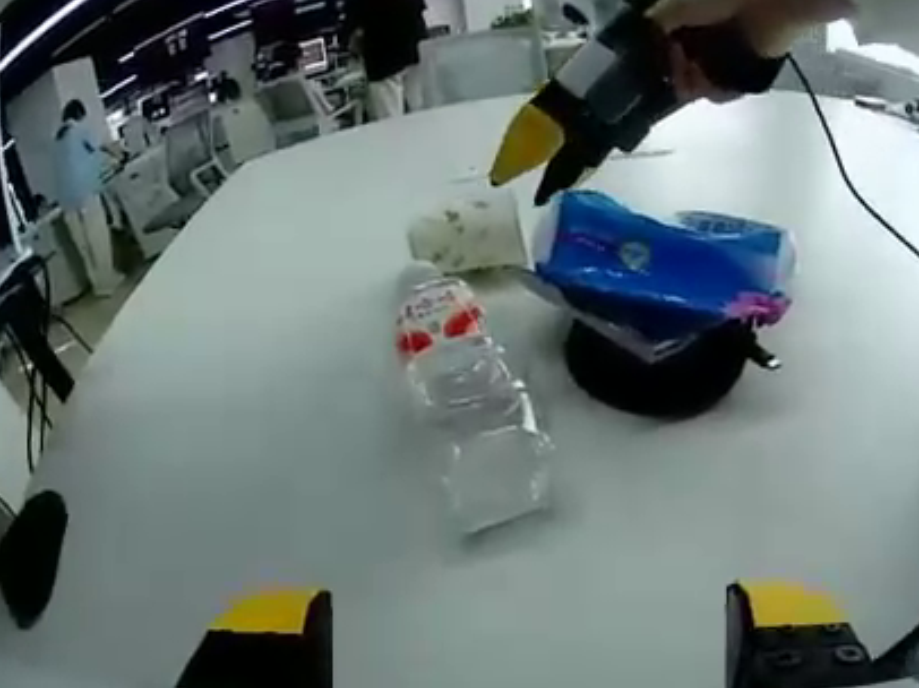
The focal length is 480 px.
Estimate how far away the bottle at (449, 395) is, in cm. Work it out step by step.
Real span ≈ 4.5 cm
Edges: (416, 408), (512, 374)
Apparent span = √((512 - 416)² + (408 - 374)²) = 102 px
Distance from the camera = focal length × real span / apparent span = 480 × 4.5 / 102 = 21.2 cm
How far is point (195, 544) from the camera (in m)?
0.201
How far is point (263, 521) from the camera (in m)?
0.211
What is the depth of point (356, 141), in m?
0.812
